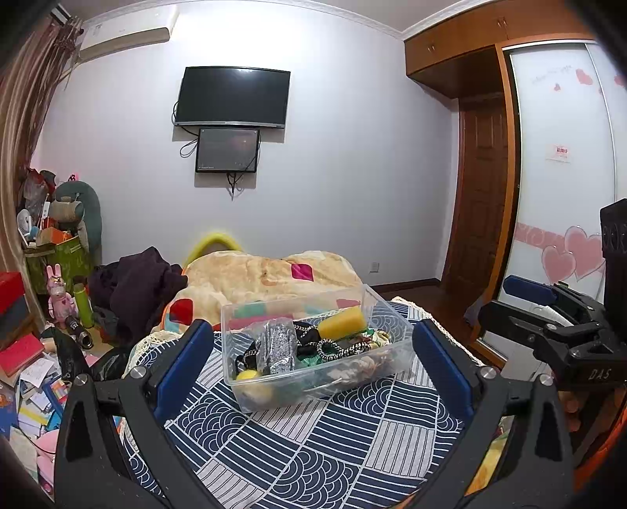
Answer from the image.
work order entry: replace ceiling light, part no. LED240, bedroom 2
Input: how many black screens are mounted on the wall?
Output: there are two black screens on the wall.
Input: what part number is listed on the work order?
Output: LED240
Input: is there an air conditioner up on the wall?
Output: yes, near the ceiling
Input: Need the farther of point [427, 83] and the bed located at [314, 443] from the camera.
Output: point [427, 83]
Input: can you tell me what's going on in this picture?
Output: a gripper with blue pads reaches toward a clear plastic bin of odds and ends sitting on a patterned cloth in a cluttered bedroom.
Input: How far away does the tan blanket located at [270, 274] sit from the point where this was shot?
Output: 0.862m
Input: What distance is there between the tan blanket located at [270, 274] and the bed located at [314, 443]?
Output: 0.683m
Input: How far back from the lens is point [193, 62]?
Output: 1.120m
